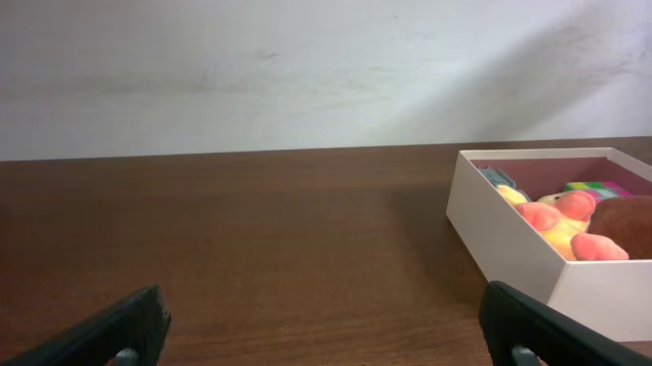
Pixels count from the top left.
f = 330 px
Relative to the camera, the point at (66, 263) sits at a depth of 35.5 cm.
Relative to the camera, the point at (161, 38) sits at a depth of 51.1 cm.
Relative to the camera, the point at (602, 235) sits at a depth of 29.3 cm.
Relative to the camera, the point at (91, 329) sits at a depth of 6.7 cm.
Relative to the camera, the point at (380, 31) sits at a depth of 53.8 cm.
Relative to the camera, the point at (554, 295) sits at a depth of 23.8 cm.
